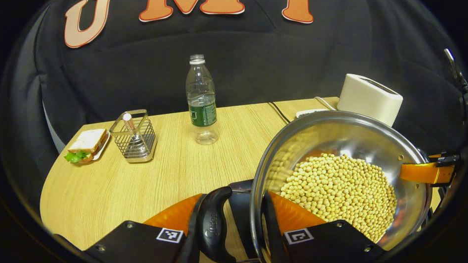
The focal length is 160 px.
If a banner gradually covered the image from the bottom up, which of the plastic bottle located at (199, 83) or the black side handle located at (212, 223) would be hidden first?
the black side handle
If the black side handle were moved to exactly where the plastic bottle located at (199, 83) is, would it look smaller in the photo?
yes
In pixel coordinates with the origin at the top-left and y increasing downward, which has the larger y value: the plastic bottle located at (199, 83) or the black side handle?
the black side handle
